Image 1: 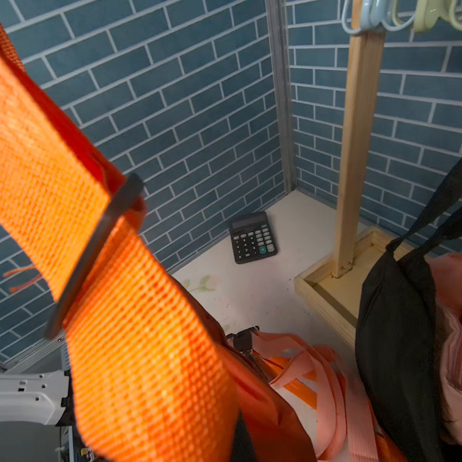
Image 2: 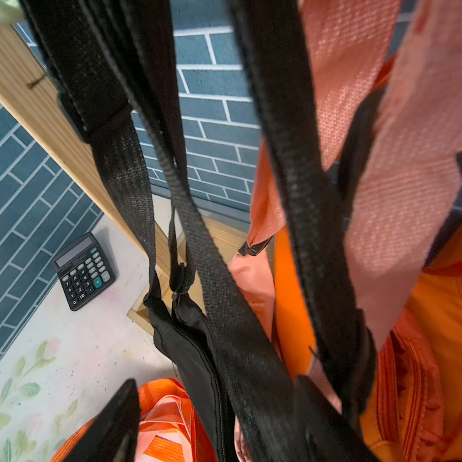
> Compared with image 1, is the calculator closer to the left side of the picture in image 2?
yes
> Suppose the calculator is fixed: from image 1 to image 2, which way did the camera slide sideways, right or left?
right
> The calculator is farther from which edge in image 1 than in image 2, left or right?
left
